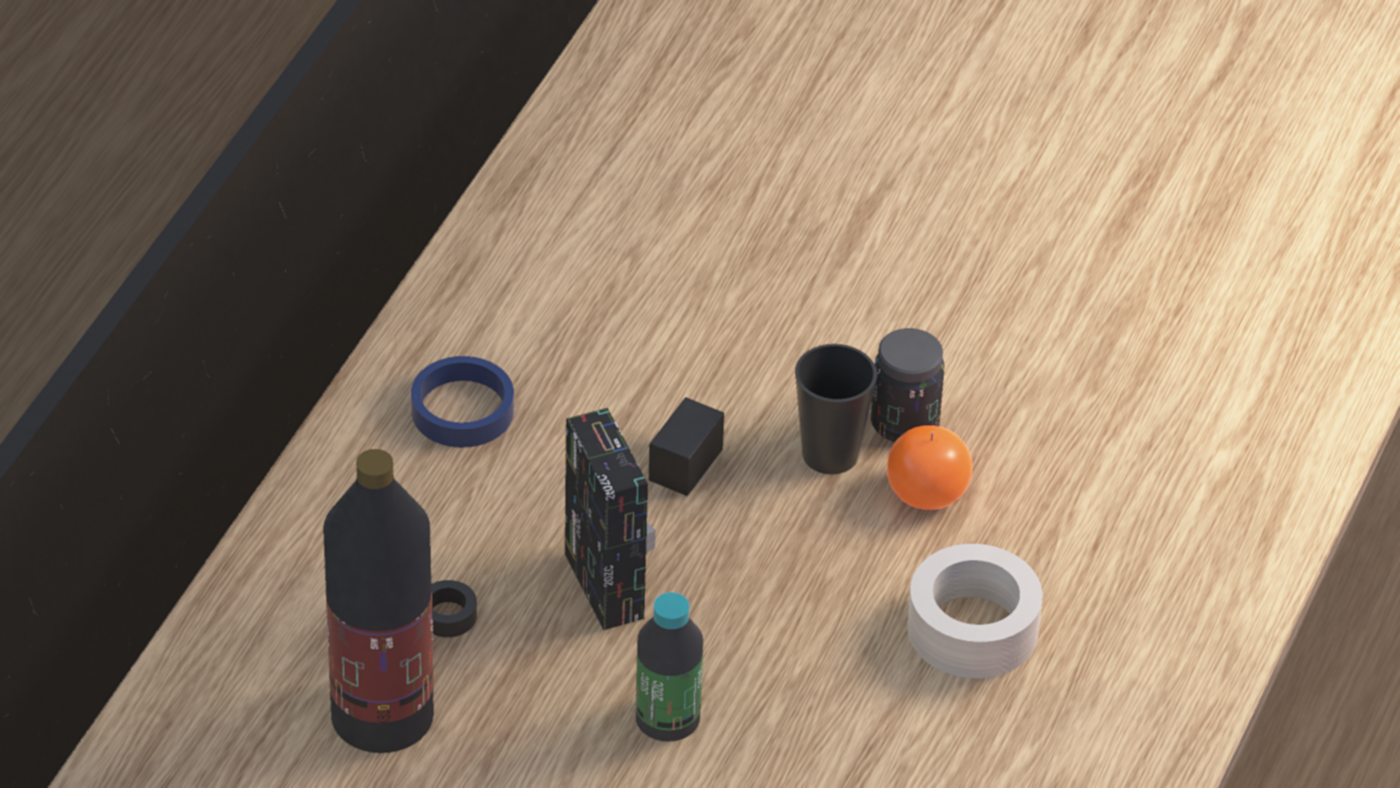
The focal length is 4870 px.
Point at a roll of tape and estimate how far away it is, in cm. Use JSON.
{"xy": [462, 429], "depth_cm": 436.6}
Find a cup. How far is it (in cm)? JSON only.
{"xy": [833, 405], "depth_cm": 429.4}
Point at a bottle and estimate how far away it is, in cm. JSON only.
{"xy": [669, 671], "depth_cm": 408.1}
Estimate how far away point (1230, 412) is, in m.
4.440
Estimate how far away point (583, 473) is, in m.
4.162
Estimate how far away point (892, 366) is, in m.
4.336
